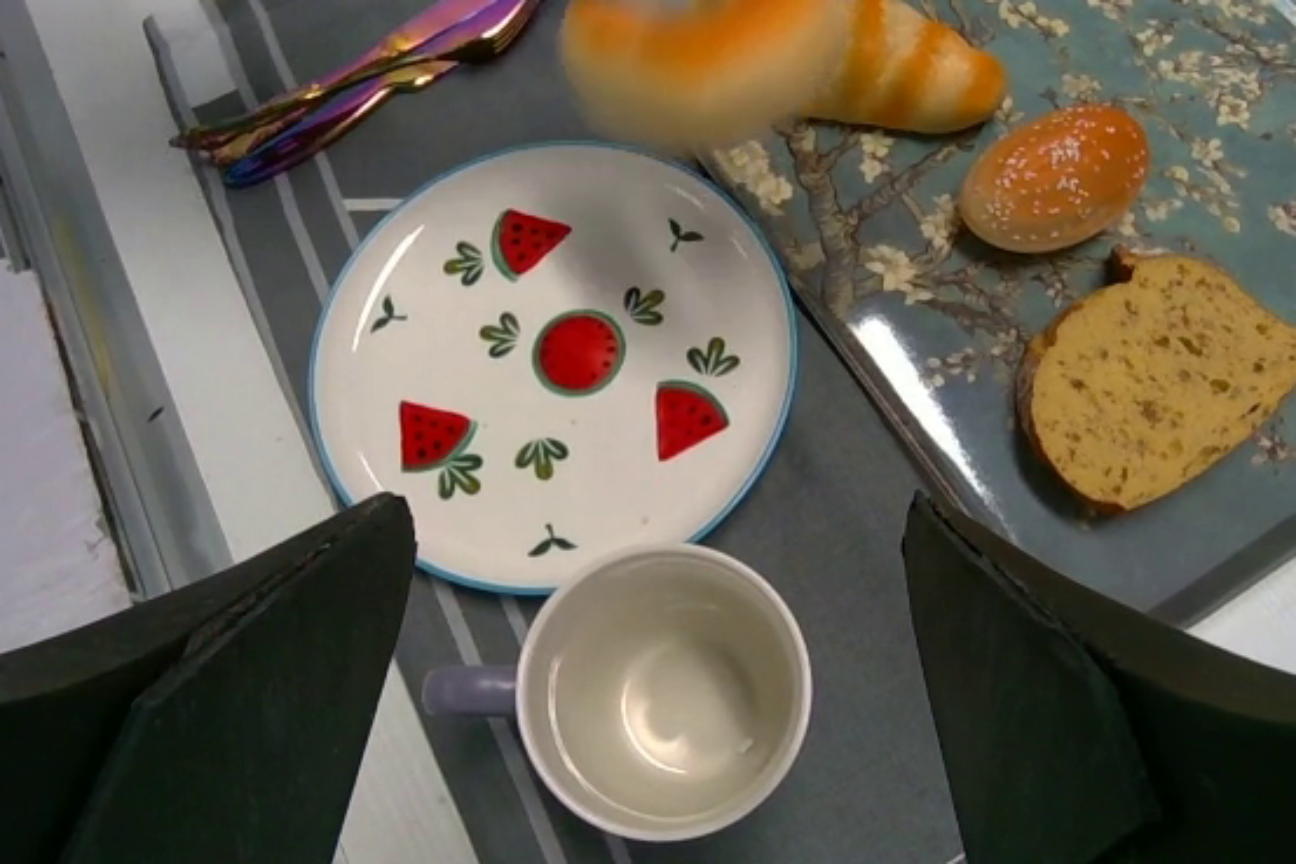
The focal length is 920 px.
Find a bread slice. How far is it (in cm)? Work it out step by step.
Location: (1168, 366)
Endpoints: (1071, 306), (1231, 450)
Apparent size = √((1231 - 1071)² + (450 - 306)²) = 215 px
True size ≈ 8.1 cm
Depth = focal length · true size / apparent size = 920 · 8.1 / 215 = 34.7 cm
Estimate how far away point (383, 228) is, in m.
0.410
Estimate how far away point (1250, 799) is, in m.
0.061
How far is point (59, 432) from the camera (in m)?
0.405
